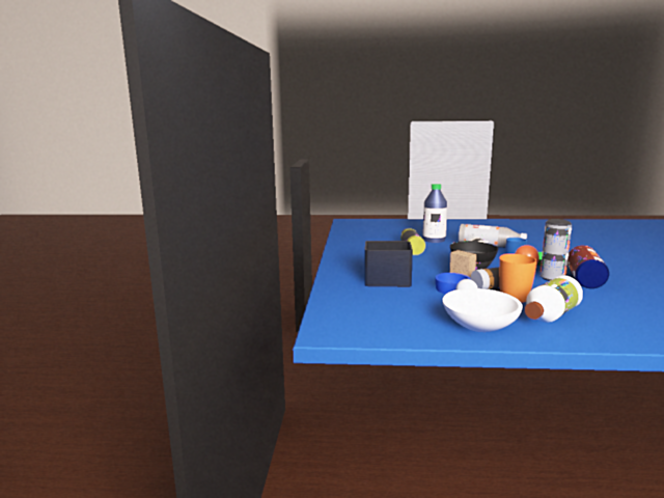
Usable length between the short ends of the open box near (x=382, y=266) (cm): 9.7 centimeters
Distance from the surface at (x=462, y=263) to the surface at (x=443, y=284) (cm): 8.7 centimeters
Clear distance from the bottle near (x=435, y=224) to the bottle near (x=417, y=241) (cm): 3.9 centimeters
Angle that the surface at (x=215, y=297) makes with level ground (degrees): 90 degrees
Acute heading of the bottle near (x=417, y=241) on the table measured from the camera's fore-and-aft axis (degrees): 3 degrees
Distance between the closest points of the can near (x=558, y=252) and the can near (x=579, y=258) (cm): 0.9 centimeters
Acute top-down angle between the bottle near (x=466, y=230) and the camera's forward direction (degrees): 66 degrees
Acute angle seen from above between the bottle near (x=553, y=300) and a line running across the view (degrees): 43 degrees
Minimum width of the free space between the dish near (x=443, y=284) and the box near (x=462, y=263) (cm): 0.9 centimeters
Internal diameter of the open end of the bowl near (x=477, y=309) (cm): 12.4 centimeters
